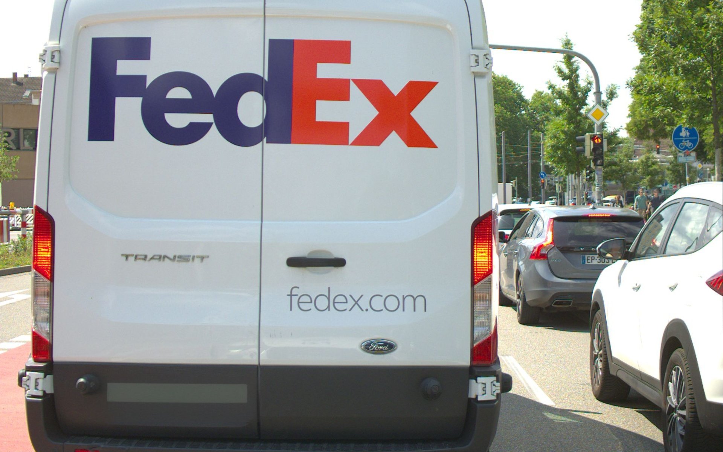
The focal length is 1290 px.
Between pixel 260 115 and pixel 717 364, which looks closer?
pixel 260 115

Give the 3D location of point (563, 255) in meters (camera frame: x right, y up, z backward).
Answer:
(2.37, -0.39, -14.94)

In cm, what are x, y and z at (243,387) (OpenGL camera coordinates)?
(-46, -66, -512)

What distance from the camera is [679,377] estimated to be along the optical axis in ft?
24.4

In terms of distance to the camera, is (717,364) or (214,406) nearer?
(214,406)

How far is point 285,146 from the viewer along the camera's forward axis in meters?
5.18

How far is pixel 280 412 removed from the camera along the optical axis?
507 centimetres

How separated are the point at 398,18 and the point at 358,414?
5.19 feet

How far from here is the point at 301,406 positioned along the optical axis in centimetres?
511

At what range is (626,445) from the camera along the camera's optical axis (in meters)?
8.23

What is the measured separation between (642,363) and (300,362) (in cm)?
401

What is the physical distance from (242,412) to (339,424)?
0.39m

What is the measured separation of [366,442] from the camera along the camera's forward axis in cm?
510

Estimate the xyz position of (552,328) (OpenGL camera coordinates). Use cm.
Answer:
(233, -128, -1554)

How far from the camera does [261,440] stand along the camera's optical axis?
512cm

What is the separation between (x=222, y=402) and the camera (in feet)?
16.7

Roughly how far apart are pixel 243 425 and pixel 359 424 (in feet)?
1.54

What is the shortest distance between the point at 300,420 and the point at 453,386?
2.04 ft

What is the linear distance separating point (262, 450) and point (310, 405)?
0.26m

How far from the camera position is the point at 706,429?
6.81m
